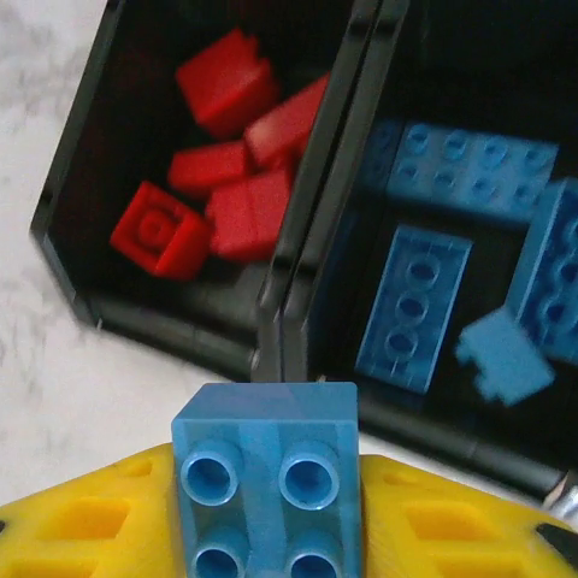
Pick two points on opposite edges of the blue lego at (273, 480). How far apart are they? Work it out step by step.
Real span ~ 3.0 cm
Edges: (177, 480), (359, 480)
Span in pixels = 359 - 177 = 182 px
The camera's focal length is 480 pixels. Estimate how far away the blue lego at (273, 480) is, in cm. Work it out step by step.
Depth = focal length * real span / span in pixels = 480 * 3.0 / 182 = 7.9 cm
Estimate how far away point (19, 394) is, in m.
0.295
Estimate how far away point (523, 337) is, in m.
0.177
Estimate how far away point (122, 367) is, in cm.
27.3
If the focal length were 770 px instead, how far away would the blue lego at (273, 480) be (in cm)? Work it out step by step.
Depth = focal length * real span / span in pixels = 770 * 3.0 / 182 = 12.7 cm
